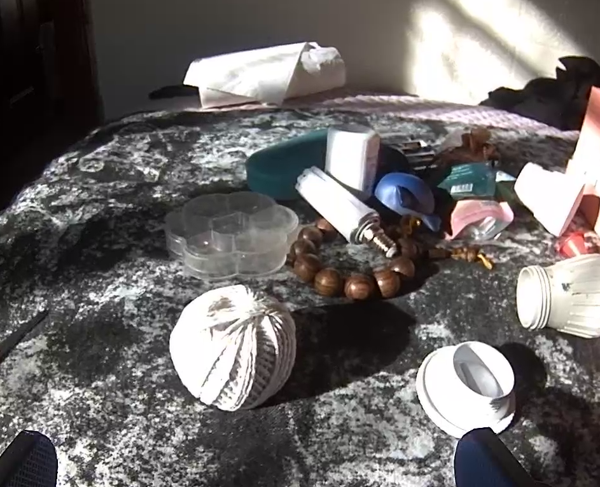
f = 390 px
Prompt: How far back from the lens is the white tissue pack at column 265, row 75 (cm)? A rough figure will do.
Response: 61

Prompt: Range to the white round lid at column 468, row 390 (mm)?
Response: 218

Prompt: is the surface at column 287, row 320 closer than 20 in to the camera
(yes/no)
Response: yes

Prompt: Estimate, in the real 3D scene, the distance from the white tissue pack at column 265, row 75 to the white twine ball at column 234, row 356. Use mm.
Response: 499

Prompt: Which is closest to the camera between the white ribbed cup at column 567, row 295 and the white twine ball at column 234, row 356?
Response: white twine ball

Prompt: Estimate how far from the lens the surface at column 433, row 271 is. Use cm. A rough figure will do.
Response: 34

